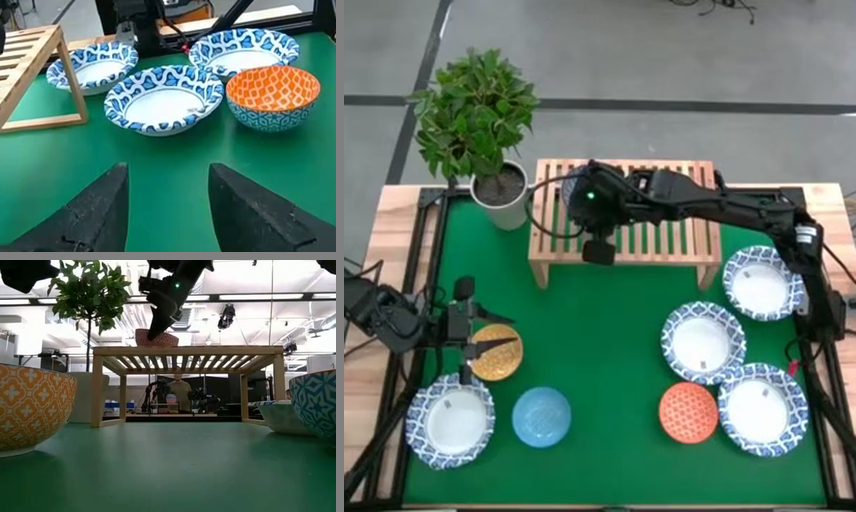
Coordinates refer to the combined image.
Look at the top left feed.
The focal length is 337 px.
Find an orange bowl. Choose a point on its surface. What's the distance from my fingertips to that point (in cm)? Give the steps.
Where the fingertips would meet: at (169, 177), depth ≈ 11.0 cm
Orange bowl: at (273, 97), depth ≈ 49.6 cm
Ahead = object depth - fingertip depth = 49.6 - 11.0 = 38.6 cm
Right of the fingertips ≈ 18.9 cm
Down from the fingertips ≈ -5.0 cm
Straight-line distance = sqrt(ahead^2 + right^2 + down^2) = sqrt(38.6^2 + 18.9^2 + (-5.0)^2) = 43.3 cm
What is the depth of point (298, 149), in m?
0.427
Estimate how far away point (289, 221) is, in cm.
6.7
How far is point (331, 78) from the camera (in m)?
0.541
